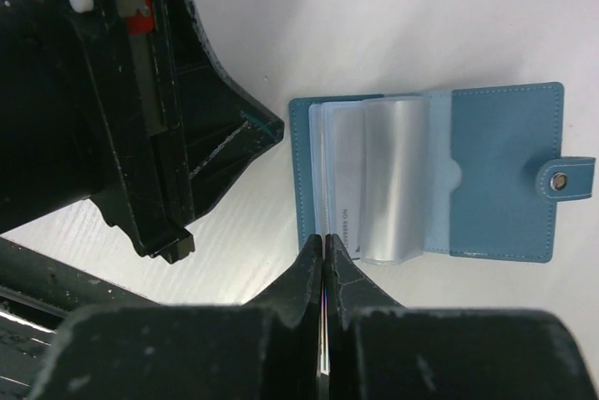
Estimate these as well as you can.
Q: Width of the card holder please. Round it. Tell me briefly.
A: A grasp on the card holder requires a jaw opening of about 10 centimeters.
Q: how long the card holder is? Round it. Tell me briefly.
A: Based on the photo, the length of the card holder is estimated at 16 centimeters.
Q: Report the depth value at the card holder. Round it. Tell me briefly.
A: Seen from the camera, the card holder lies at a depth of 23 centimeters.
